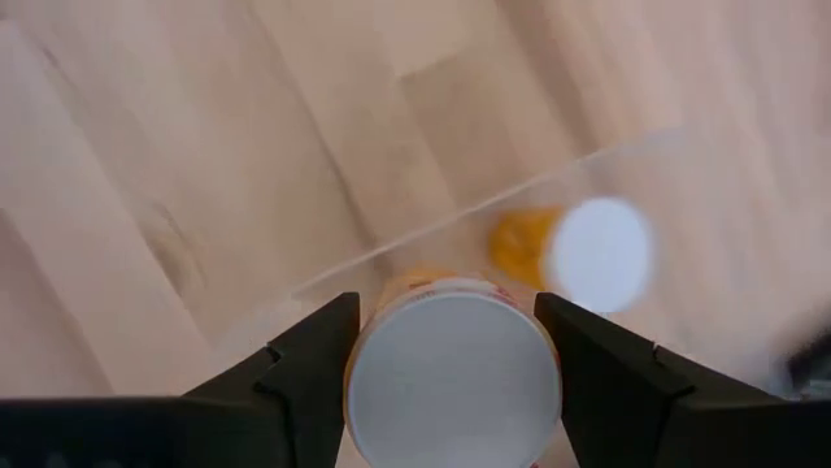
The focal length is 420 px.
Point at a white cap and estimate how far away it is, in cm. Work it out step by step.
Pixel: (455, 384)
Endpoints: (349, 380), (558, 380)
Span in the image = 558 − 349 = 209 px
Real span ≈ 4.0 cm
Depth = focal length × real span ÷ span in the image = 420 × 4.0 ÷ 209 = 8.0 cm
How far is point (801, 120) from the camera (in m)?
0.274
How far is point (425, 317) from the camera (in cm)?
7.8
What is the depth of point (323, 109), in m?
0.203
